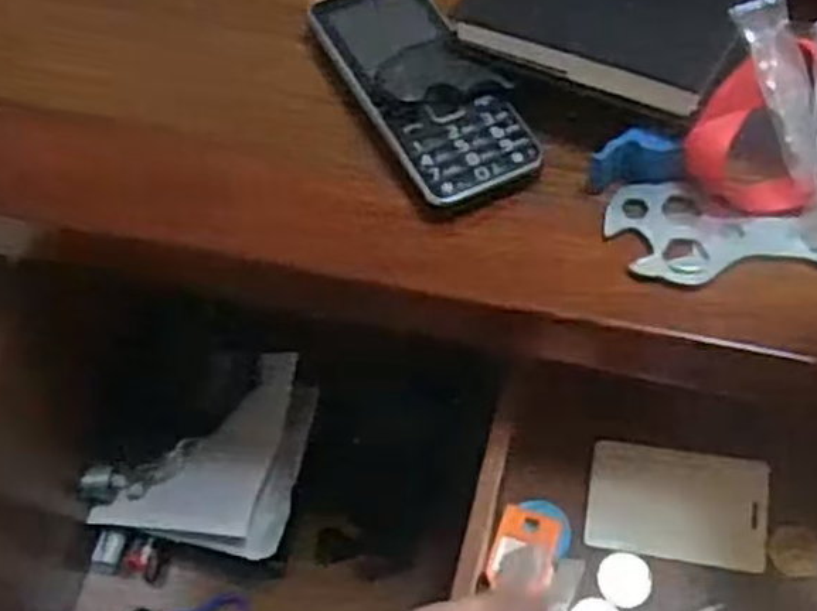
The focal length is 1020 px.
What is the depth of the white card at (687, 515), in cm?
48.7
